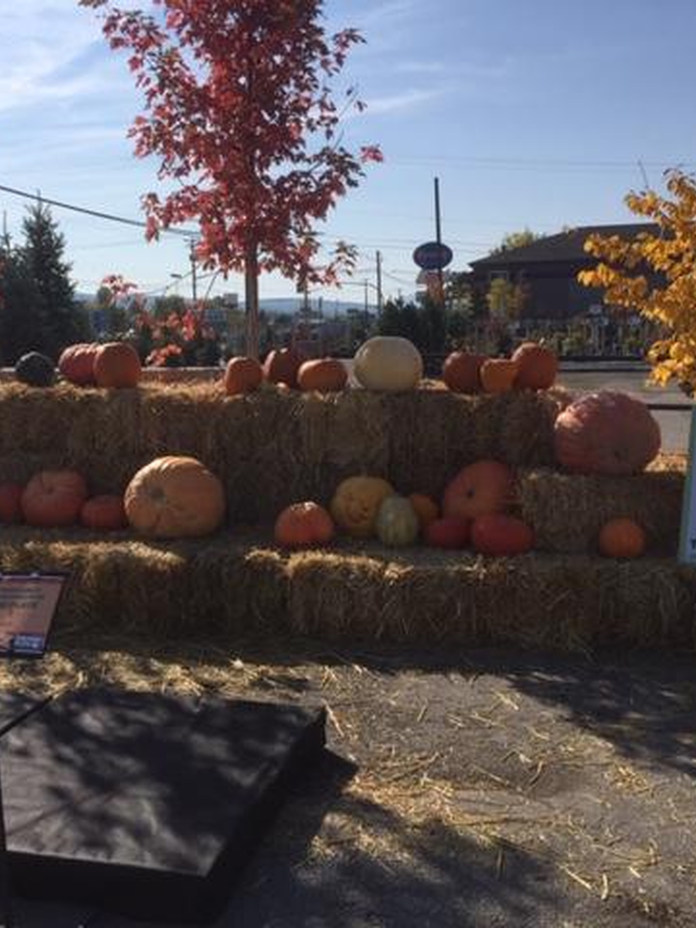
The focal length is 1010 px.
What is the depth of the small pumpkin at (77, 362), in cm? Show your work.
Opposite edges: (78, 343), (78, 386)
Physical size ≈ 31.8 cm
Apparent size = 386 − 343 = 43 px
Depth = focal length × physical size ÷ apparent size = 1010 × 31.8 ÷ 43 = 746.9 cm
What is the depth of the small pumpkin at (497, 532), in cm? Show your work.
Opposite edges: (470, 534), (533, 535)
Physical size ≈ 35.8 cm
Apparent size = √((533 − 470)² + (535 − 534)²) = 63 px
Depth = focal length × physical size ÷ apparent size = 1010 × 35.8 ÷ 63 = 573.9 cm
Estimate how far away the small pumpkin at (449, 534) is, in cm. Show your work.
Opposite edges: (423, 533), (470, 533)
Physical size ≈ 28.3 cm
Apparent size = 470 − 423 = 47 px
Depth = focal length × physical size ÷ apparent size = 1010 × 28.3 ÷ 47 = 608.1 cm
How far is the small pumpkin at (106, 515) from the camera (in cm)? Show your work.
Opposite edges: (80, 513), (126, 513)
Physical size ≈ 30.0 cm
Apparent size = 126 − 80 = 46 px
Depth = focal length × physical size ÷ apparent size = 1010 × 30.0 ÷ 46 = 658.7 cm
